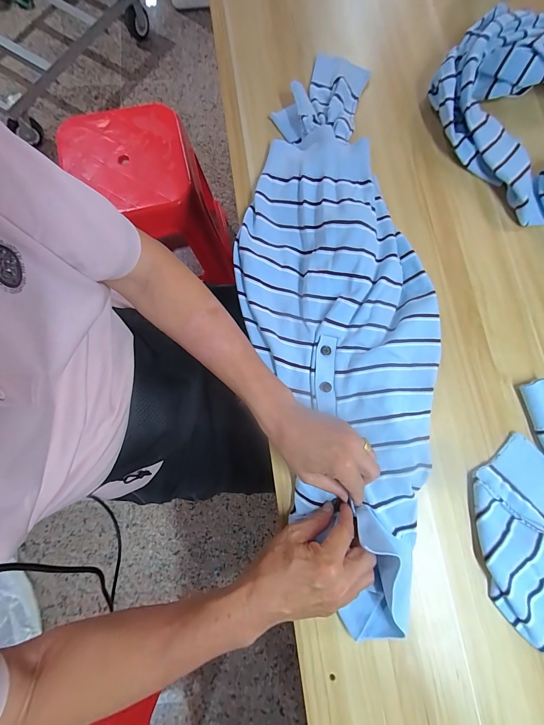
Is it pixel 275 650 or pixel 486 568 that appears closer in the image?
pixel 486 568

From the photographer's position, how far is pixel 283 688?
95.4 cm

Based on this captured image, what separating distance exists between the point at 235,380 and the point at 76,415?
17.1cm

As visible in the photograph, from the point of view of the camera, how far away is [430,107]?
1.546 feet

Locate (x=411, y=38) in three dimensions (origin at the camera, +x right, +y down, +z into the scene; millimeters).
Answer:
(273, -633, 550)

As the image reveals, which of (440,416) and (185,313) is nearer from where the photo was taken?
(185,313)

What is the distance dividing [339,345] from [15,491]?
0.37 meters

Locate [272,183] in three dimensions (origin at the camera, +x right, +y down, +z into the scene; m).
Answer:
(0.002, -0.272, 0.437)

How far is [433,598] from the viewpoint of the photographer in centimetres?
36.9

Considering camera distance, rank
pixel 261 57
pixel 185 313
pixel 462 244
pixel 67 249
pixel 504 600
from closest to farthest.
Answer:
pixel 67 249
pixel 185 313
pixel 504 600
pixel 462 244
pixel 261 57

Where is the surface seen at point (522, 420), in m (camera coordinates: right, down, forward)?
(0.347, 0.079, 0.399)

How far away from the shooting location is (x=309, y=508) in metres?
0.37

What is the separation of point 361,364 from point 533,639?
1.254ft

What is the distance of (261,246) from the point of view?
1.415 ft

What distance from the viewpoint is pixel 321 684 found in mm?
352

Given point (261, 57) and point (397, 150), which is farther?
point (261, 57)

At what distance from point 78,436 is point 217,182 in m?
1.25

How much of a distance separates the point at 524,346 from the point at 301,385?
13.30 inches

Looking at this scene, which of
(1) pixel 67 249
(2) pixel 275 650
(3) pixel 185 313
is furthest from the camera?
(2) pixel 275 650

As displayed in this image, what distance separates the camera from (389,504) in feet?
1.19

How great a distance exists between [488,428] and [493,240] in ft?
0.96

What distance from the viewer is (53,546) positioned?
1.01m

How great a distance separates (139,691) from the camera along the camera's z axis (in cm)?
28.5
